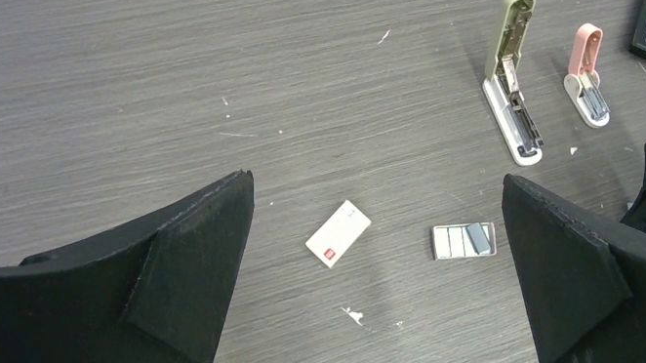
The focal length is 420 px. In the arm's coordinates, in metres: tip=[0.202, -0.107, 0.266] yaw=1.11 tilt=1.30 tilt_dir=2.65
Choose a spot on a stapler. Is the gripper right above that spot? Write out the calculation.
Stapler: pixel (501, 85)
Going straight down, the gripper lands at: (351, 266)
Error right in the image ≈ 0.149 m
Error up in the image ≈ 0.178 m
Image right, in the arm's axes = (cos(yaw), sin(yaw)) = (cos(1.11), sin(1.11)) = (0.445, 0.896)
Image up, in the arm's axes = (-sin(yaw), cos(yaw)) = (-0.896, 0.445)
Move = error right · image right + error up · image up = 0.149 · (0.445, 0.896) + 0.178 · (-0.896, 0.445) = (-0.093, 0.213) m
New position = tip + move = (0.202, -0.107) + (-0.093, 0.213) = (0.109, 0.106) m
Distance to move = √((-0.093)² + 0.213²) = 0.232 m
Lined up (within 0.02 m)? 0.232 ≥ 0.02, so no
